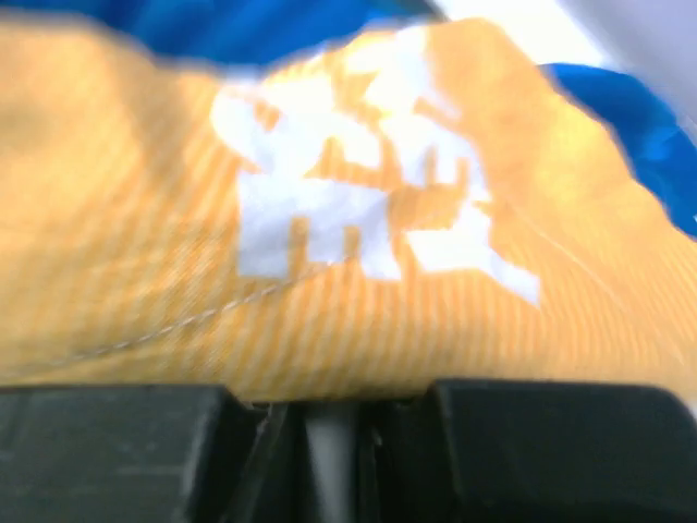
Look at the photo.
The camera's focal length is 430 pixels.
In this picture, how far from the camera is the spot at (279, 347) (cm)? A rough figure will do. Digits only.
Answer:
6
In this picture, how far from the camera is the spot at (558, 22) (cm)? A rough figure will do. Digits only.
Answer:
51
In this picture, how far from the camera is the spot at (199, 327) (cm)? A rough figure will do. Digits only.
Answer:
6
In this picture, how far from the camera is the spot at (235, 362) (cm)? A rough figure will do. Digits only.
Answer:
6
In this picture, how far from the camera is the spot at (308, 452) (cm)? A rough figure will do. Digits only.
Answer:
8
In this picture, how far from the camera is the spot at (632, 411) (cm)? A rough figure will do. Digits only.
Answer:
3
